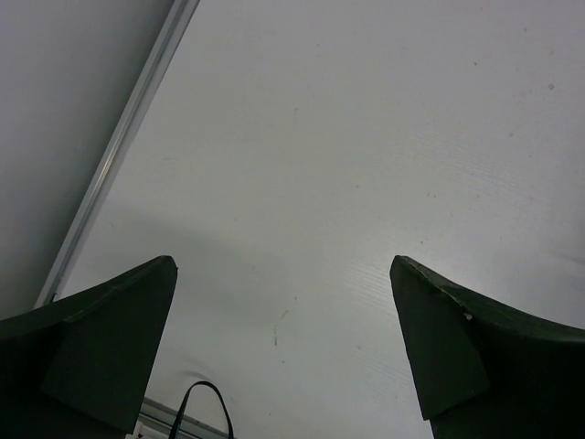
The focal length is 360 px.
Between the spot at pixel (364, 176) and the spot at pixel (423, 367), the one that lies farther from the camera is the spot at pixel (364, 176).
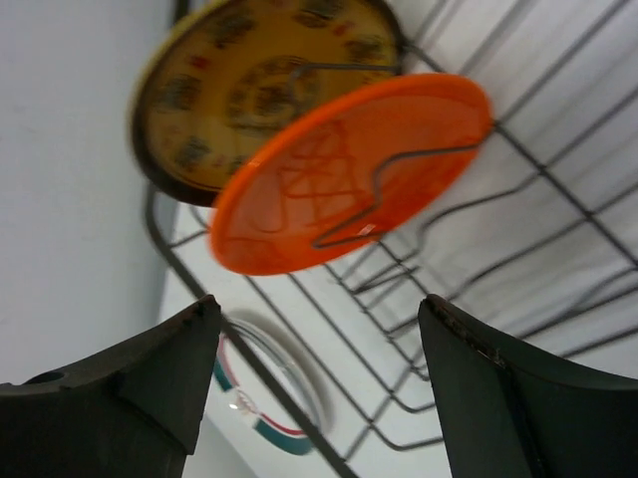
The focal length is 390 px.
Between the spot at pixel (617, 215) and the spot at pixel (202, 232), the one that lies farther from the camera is the spot at pixel (202, 232).
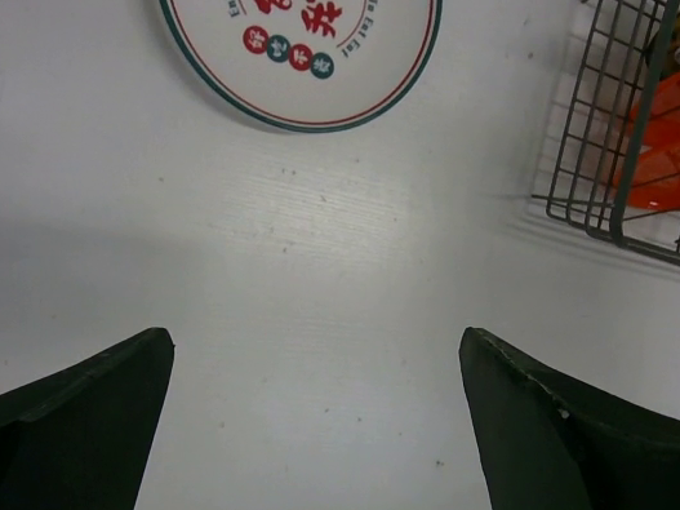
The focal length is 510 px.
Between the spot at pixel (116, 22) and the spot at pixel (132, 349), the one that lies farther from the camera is the spot at pixel (116, 22).
